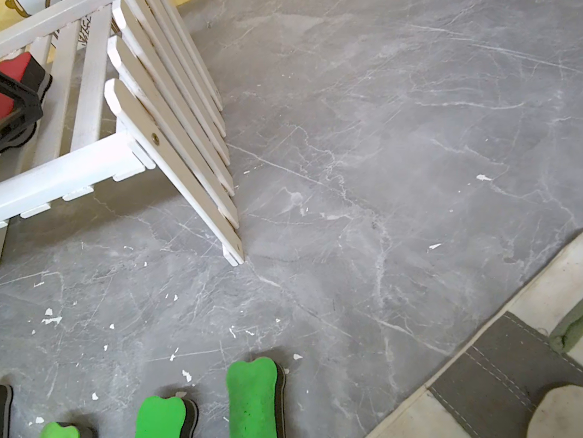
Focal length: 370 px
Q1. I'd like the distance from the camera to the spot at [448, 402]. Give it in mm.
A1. Somewhere near 225 mm.

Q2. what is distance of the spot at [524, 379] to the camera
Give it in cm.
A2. It's about 22.3 cm away.

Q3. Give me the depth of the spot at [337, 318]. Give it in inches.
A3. 10.8 in, roughly.

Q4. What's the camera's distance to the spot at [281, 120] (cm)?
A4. Roughly 39.3 cm.

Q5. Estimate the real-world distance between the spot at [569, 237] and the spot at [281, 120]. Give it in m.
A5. About 0.264 m, straight-line.

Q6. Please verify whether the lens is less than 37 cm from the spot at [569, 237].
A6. Yes.

